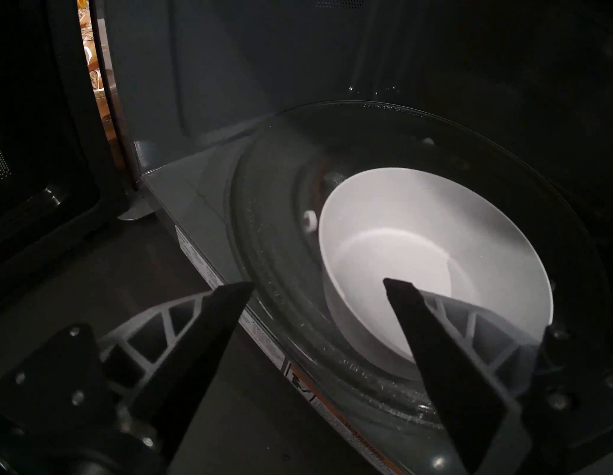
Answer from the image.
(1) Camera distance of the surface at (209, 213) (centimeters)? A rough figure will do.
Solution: 20 cm
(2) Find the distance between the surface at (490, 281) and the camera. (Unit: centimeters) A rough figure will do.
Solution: 16 cm
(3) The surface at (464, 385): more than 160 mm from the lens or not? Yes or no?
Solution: no
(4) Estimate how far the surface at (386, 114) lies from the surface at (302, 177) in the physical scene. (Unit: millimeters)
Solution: 167 mm
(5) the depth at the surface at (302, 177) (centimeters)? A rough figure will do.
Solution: 23 cm
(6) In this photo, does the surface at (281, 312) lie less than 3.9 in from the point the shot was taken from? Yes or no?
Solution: no
